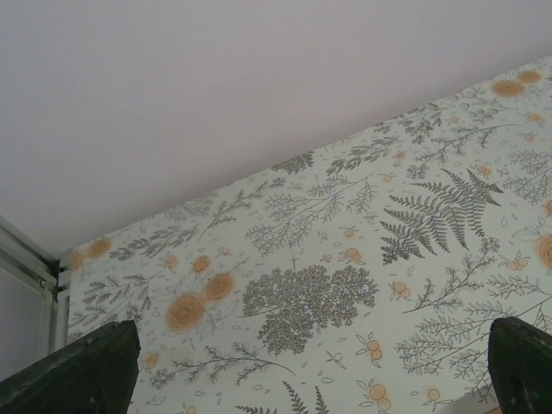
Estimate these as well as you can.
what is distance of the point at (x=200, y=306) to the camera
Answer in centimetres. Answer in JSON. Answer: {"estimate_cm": 37.9}
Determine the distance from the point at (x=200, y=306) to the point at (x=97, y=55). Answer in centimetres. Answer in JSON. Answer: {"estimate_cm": 26.0}
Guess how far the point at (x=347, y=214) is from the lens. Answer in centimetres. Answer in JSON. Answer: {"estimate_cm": 41.0}
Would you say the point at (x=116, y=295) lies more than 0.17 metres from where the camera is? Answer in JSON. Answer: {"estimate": true}
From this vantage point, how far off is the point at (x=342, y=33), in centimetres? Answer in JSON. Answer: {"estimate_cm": 41.8}
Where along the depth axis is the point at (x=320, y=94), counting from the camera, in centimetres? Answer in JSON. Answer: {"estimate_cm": 46.0}
